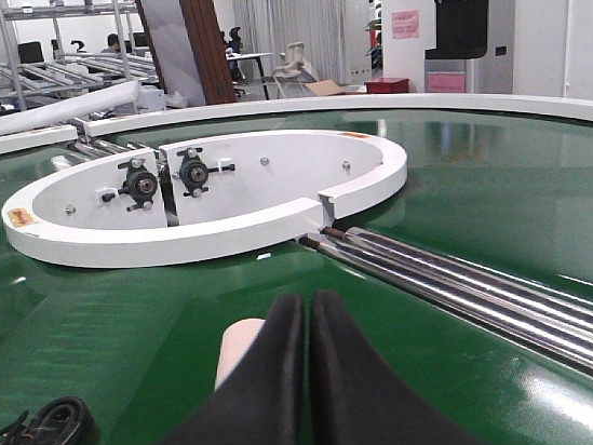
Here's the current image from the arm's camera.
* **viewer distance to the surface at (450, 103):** 58 inches
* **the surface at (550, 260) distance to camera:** 22 inches
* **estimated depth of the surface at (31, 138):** 56 inches
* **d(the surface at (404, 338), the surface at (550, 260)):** 8 inches
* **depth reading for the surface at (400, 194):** 32 inches
